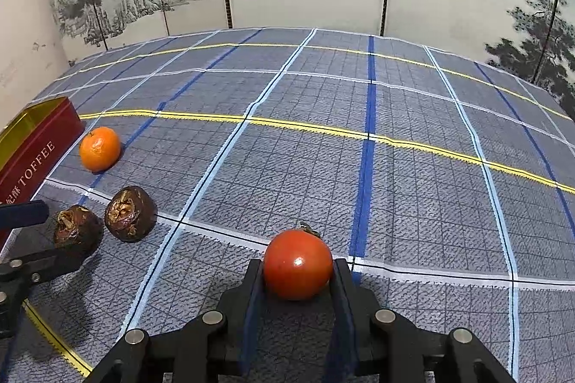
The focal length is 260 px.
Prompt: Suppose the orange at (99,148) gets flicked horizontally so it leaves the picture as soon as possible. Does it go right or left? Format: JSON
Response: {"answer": "left"}

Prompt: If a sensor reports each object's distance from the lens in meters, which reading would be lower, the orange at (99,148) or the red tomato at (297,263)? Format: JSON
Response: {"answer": "the red tomato"}

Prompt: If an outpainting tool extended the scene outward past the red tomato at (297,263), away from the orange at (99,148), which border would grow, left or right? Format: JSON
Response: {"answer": "right"}

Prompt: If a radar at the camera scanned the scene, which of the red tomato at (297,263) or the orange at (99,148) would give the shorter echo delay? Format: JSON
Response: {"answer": "the red tomato"}

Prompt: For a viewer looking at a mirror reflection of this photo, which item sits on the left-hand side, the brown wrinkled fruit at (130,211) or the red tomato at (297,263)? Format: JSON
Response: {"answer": "the red tomato"}

